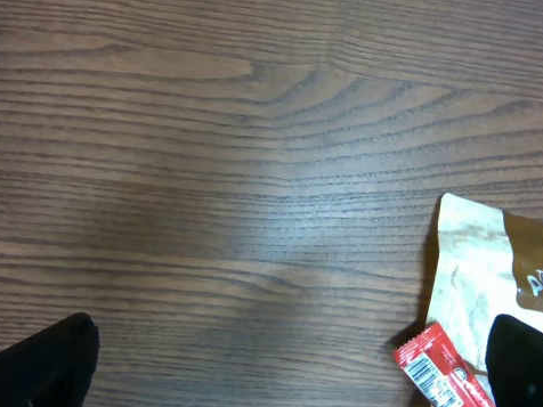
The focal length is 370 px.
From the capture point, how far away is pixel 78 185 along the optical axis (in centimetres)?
21.9

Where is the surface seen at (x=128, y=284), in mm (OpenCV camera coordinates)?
(-82, 47, 217)

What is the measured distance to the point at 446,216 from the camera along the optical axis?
227 mm

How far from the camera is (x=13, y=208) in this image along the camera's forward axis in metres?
0.22

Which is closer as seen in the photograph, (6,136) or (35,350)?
(35,350)

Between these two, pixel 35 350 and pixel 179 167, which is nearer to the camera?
pixel 35 350

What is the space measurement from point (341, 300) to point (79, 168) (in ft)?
0.57

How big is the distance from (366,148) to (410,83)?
53 millimetres

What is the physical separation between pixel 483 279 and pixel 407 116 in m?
0.11

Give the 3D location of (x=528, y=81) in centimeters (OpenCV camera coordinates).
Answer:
(17.4, -8.3, 24.1)

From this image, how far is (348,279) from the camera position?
22.5 cm

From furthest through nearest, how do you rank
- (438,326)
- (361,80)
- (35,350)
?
(361,80) → (438,326) → (35,350)

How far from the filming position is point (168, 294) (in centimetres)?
21.8

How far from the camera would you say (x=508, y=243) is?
0.714ft

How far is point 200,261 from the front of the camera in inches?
8.68

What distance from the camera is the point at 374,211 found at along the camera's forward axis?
0.23m

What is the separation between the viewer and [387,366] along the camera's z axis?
0.22m

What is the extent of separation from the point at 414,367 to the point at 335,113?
0.519 ft

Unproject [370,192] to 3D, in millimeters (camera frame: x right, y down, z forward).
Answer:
(62, -7, 229)

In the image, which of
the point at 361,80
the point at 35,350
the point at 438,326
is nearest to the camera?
the point at 35,350

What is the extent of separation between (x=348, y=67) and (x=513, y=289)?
16.4 centimetres

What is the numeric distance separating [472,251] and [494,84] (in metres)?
0.12
